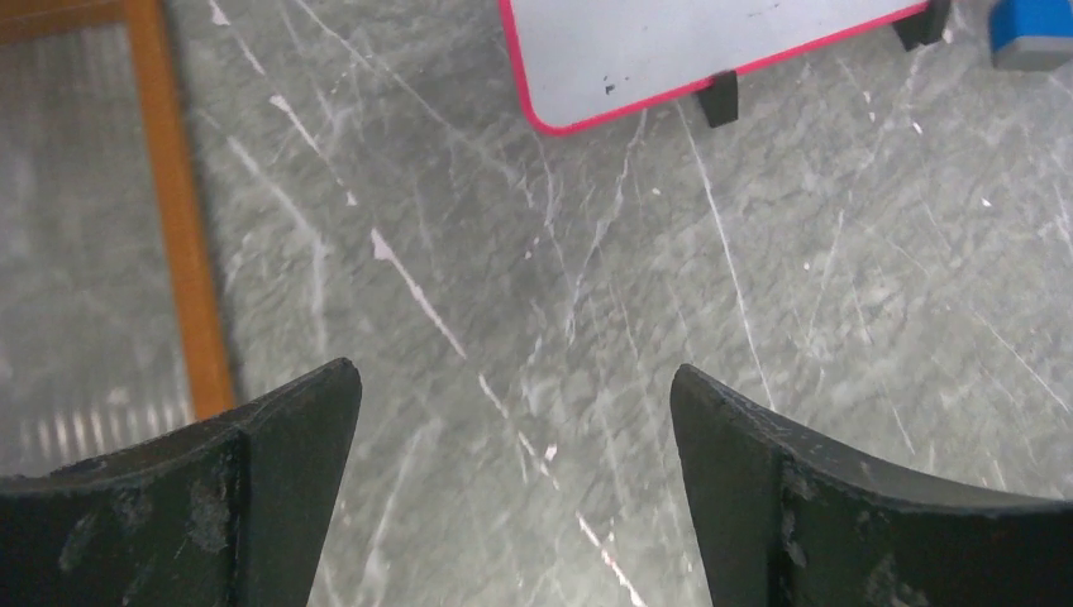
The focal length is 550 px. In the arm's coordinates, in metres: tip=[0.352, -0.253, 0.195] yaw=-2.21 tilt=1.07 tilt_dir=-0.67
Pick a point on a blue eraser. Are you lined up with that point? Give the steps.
Blue eraser: at (1044, 32)
Spot straight below the gripper: (510, 392)
Offset right in the picture ≈ 0.346 m
Offset up in the picture ≈ 0.237 m
Picture right, in the arm's axes = (cos(yaw), sin(yaw)) = (cos(-2.21), sin(-2.21)) = (-0.597, -0.803)
Picture up, in the arm's axes = (-sin(yaw), cos(yaw)) = (0.803, -0.597)
Move = offset right * picture right + offset up * picture up = 0.346 * (-0.597, -0.803) + 0.237 * (0.803, -0.597) = (-0.016, -0.419) m
New position = tip + move = (0.352, -0.253) + (-0.016, -0.419) = (0.336, -0.672) m
Length of the move = sqrt((-0.016)^2 + (-0.419)^2) = 0.419 m
Lined up (within 0.02 m)? 0.419 >= 0.02, so no
